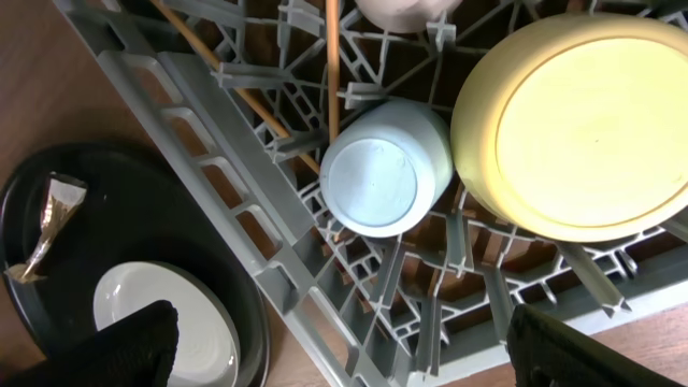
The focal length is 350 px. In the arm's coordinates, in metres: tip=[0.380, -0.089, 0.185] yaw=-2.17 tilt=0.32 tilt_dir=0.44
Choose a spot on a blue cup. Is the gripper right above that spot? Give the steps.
Blue cup: at (375, 180)
Spot straight below the gripper: (387, 219)
Offset right in the picture: about -0.006 m
Offset up in the picture: about 0.020 m
Picture right, in the arm's axes = (cos(yaw), sin(yaw)) = (cos(-2.17), sin(-2.17)) = (-0.564, -0.826)
Picture up, in the arm's axes = (-sin(yaw), cos(yaw)) = (0.826, -0.564)
Move = offset right * picture right + offset up * picture up = -0.006 * (-0.564, -0.826) + 0.020 * (0.826, -0.564) = (0.020, -0.006) m
Goal = tip + move = (0.380, -0.089) + (0.020, -0.006) = (0.400, -0.095) m
Distance to move = sqrt(0.020^2 + (-0.006)^2) = 0.021 m
Lined up (within 0.02 m)? 0.021 >= 0.02, so no
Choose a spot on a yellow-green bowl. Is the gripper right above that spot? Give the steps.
Yellow-green bowl: at (582, 118)
Spot straight below the gripper: (387, 219)
Offset right in the picture: about 0.082 m
Offset up in the picture: about 0.051 m
Picture right, in the arm's axes = (cos(yaw), sin(yaw)) = (cos(-2.17), sin(-2.17)) = (-0.564, -0.826)
Picture up, in the arm's axes = (-sin(yaw), cos(yaw)) = (0.826, -0.564)
Move = offset right * picture right + offset up * picture up = 0.082 * (-0.564, -0.826) + 0.051 * (0.826, -0.564) = (-0.004, -0.096) m
Goal = tip + move = (0.380, -0.089) + (-0.004, -0.096) = (0.376, -0.185) m
Distance to move = sqrt((-0.004)^2 + (-0.096)^2) = 0.096 m
Lined up (within 0.02 m)? 0.096 >= 0.02, so no
